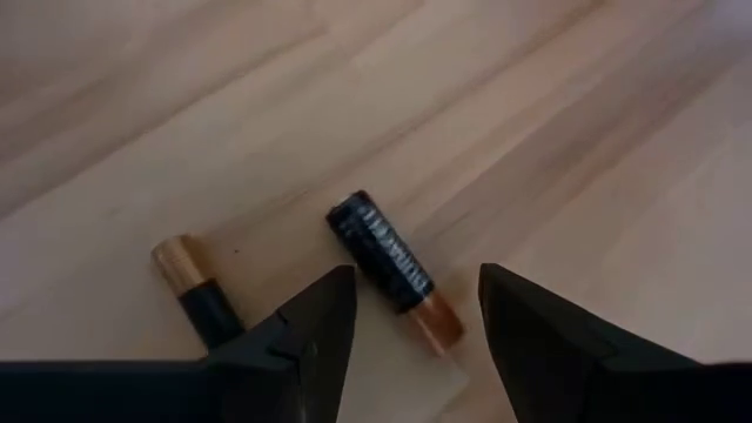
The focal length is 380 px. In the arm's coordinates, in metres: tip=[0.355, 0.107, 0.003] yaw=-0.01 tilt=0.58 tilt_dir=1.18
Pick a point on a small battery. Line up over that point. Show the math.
Small battery: pixel (371, 241)
Where the gripper would land: (413, 281)
Offset right in the image ≈ -0.014 m
Offset up in the image ≈ 0.011 m
Image right, in the arm's axes = (cos(yaw), sin(yaw)) = (cos(-0.01), sin(-0.01)) = (1.000, -0.010)
Image up, in the arm's axes = (-sin(yaw), cos(yaw)) = (0.010, 1.000)
Move = offset right * image right + offset up * image up = -0.014 * (1.000, -0.010) + 0.011 * (0.010, 1.000) = (-0.014, 0.011) m
Target = tip + move = (0.355, 0.107) + (-0.014, 0.011) = (0.341, 0.118) m
Length of the move = sqrt((-0.014)^2 + 0.011^2) = 0.018 m
Already lined up (within 0.02 m)? 0.018 < 0.02, so yes
